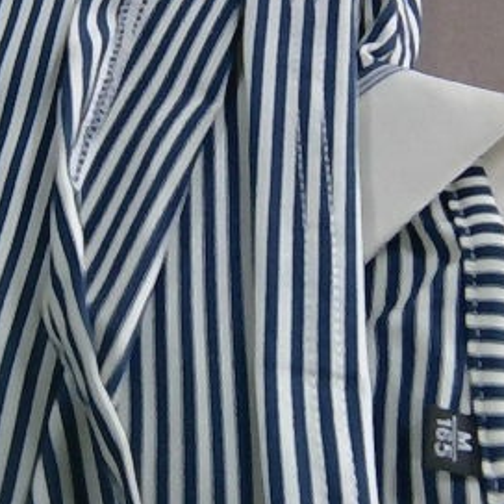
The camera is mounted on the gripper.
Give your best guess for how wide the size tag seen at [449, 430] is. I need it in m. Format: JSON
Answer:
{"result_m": 0.012}
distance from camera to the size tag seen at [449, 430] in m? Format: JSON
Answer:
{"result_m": 0.191}
